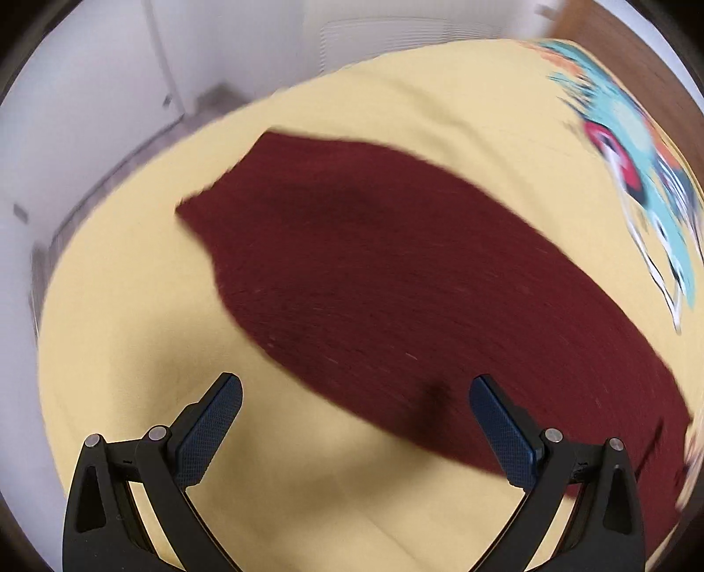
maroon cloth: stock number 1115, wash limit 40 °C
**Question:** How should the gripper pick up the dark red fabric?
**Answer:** Pinch a fold gently and lift slowly

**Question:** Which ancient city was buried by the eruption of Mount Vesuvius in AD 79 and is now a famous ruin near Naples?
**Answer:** The city was Pompeii.

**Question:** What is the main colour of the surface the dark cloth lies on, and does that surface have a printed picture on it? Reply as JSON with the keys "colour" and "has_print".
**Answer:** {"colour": "yellow", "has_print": true}

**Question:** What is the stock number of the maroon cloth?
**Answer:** The maroon cloth's stock number is 1115.

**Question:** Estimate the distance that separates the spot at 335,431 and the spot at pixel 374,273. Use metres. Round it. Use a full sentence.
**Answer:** distance from the spot at 335,431 to the spot at pixel 374,273 is roughly 0.09 m

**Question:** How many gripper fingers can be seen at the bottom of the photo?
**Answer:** Two fingers

